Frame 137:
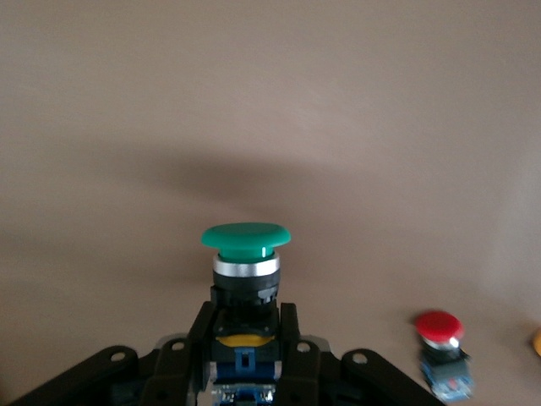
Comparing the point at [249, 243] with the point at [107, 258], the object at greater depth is the point at [107, 258].
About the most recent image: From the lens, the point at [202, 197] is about 29.3 cm away.
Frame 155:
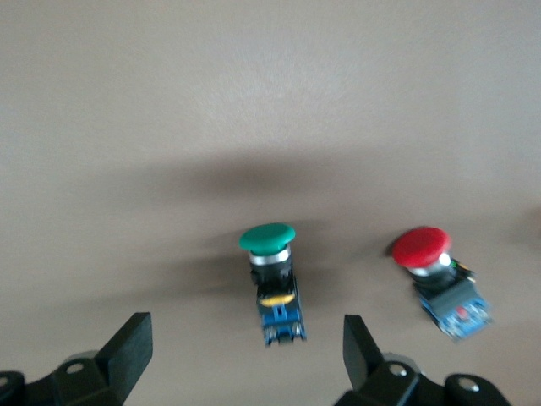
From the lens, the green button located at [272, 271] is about 22.0 cm away.
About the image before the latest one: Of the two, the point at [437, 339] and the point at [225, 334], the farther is the point at [437, 339].
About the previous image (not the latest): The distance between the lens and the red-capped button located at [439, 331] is 29.1 cm.
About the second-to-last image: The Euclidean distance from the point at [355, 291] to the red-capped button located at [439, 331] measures 8.0 cm.
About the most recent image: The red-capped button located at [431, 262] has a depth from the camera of 21.8 cm.
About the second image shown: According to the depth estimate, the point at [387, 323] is 26.0 cm from the camera.
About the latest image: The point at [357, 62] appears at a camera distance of 21.8 cm.
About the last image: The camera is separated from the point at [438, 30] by 21.5 cm.
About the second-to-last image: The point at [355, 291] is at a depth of 31.1 cm.
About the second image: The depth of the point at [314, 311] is 25.7 cm.
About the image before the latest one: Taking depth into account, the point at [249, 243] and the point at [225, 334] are 3.7 cm apart.
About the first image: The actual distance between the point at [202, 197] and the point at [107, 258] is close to 10.7 cm.
